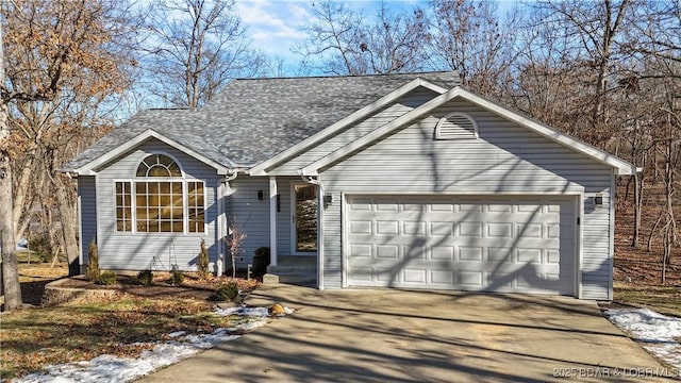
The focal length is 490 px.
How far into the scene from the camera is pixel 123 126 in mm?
16250

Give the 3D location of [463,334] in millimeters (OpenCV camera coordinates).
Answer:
(2038, 2373, 8047)

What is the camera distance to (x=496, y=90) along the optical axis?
24.5 meters

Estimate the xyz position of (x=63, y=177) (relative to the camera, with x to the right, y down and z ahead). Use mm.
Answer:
(-13130, -680, 22984)

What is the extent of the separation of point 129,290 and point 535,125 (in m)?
9.98

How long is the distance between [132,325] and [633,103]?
52.1 feet

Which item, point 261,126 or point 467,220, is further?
point 261,126

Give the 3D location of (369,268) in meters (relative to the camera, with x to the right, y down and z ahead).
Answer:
(0.68, 1.80, 11.30)

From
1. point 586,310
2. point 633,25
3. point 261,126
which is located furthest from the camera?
point 261,126

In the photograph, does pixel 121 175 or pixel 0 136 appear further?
pixel 121 175

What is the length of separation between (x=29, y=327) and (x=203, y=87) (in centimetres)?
2456

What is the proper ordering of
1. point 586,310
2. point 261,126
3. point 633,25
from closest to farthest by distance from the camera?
1. point 586,310
2. point 633,25
3. point 261,126

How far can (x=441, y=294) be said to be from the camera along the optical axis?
421 inches

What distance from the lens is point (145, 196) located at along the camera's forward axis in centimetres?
1337

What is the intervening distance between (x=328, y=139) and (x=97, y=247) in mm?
7092

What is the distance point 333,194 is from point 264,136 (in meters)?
4.58

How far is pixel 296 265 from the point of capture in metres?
12.5

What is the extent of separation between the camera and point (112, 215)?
13.5m

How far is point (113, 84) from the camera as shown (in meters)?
13.7

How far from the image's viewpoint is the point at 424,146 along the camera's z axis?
10.7m

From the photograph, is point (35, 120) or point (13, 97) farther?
point (35, 120)

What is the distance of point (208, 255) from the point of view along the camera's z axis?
13.1 metres

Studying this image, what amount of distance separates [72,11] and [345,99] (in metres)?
8.08
